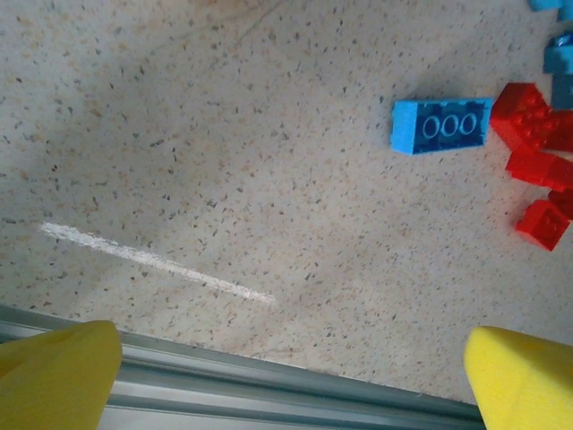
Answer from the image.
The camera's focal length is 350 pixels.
Q: Range to the table at pixel (224, 161)?
[A] 38 centimetres [B] 10 centimetres [C] 19 centimetres
A: C
Q: Depth reading at the spot at pixel (44, 292)?
[A] 7 centimetres [B] 17 centimetres [C] 27 centimetres [D] 11 centimetres
A: B
Q: Need to know if the spot at pixel (329, 257) is further from the camera than the spot at pixel (149, 160).
[A] No [B] Yes
A: B
Q: Camera-to-spot at pixel (7, 285) range?
[A] 17 centimetres [B] 25 centimetres
A: A
Q: For the spot at pixel (372, 191) and the spot at pixel (329, 90), whose distance to the camera is larger?
[A] the spot at pixel (372, 191) [B] the spot at pixel (329, 90)
A: A
Q: What's the distance from my viewpoint to the spot at pixel (177, 329)?
[A] 12 centimetres [B] 21 centimetres [C] 37 centimetres
A: B
